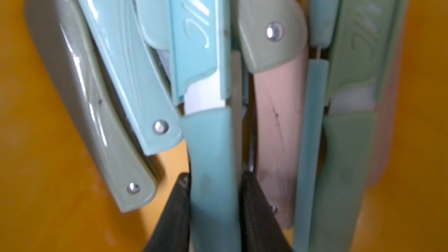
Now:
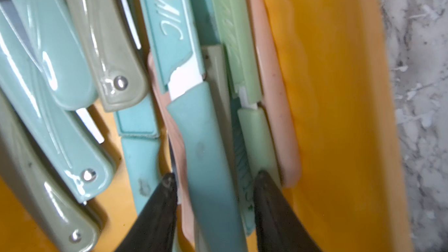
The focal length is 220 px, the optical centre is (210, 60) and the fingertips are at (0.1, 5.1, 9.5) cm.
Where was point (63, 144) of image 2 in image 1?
[140, 86]
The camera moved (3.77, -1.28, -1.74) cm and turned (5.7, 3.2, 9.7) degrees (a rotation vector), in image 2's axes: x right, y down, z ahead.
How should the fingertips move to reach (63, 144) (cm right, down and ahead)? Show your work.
In image 1: (140, 86)
Lens distortion: small
Corrected for the turn = (140, 86) rotated by (-5.7, -3.2, -9.7) degrees = (132, 122)
Parallax in x = 132 − 63 = 69 px
Pixels from centre = 132 − 210 = -78 px
Depth = (focal length × move right − pixels from centre × move ahead) / parallax = (220 × 3.77 − (-78) × (-1.74)) / 69 = (829.4 − 135.72) / 69 = 693.68 / 69 = 10.1 cm
Right of the camera ≈ -6.8 cm
Down from the camera ≈ 3.5 cm
From the fingertips = (right, down, depth) − fingertips = (-6.8, 3.5, 10.1) − (0.1, 5.1, 9.5) = (-6.9, -1.6, 0.6) cm
Between the fingers? no
